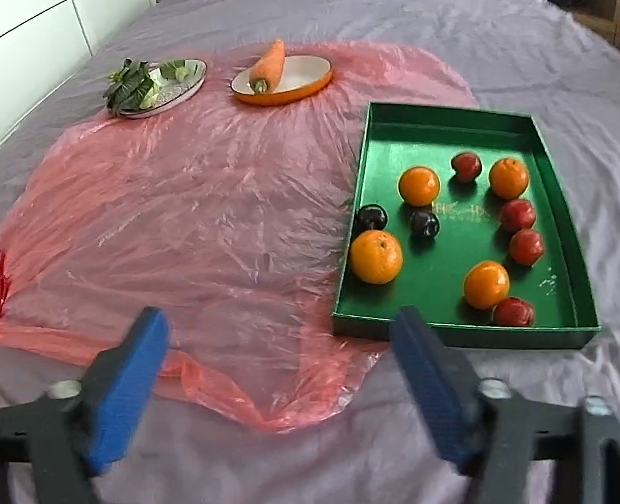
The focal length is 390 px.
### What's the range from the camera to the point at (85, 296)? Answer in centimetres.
34.4 centimetres

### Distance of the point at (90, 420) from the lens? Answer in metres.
0.067 metres

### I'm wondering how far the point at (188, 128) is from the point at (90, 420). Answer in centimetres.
52.7 centimetres

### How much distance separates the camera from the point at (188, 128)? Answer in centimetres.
52.8 centimetres

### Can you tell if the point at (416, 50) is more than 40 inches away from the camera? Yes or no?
no

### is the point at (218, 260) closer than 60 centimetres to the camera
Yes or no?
yes

